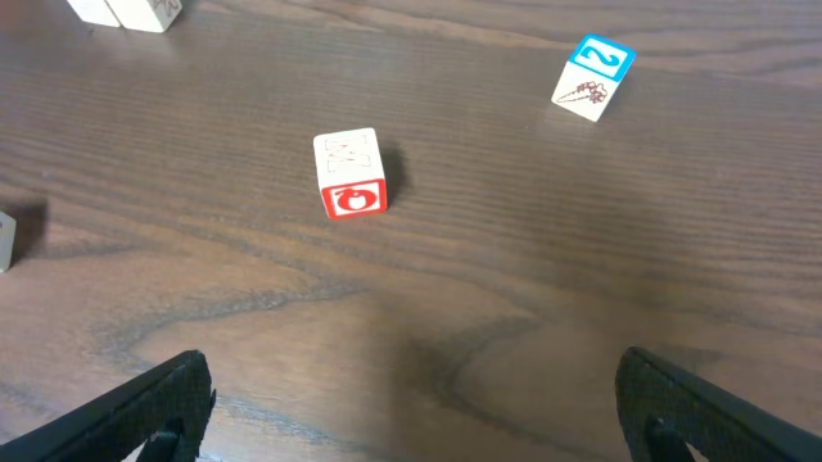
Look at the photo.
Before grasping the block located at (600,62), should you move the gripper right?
yep
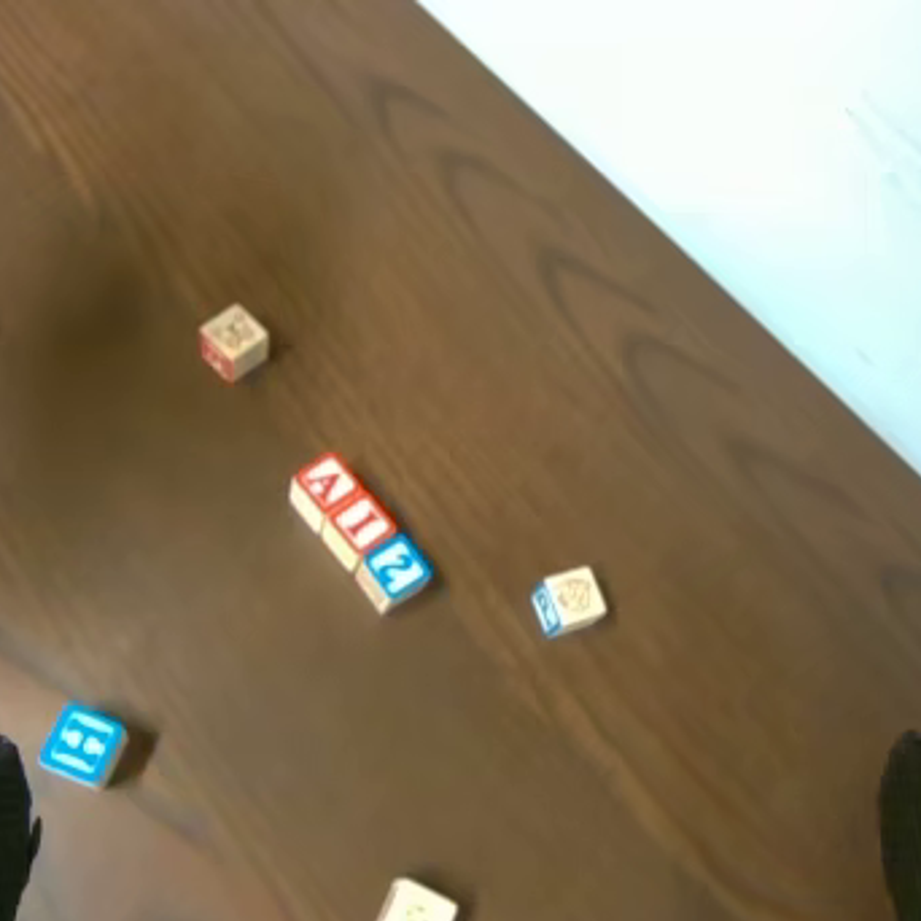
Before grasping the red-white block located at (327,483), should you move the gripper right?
nope
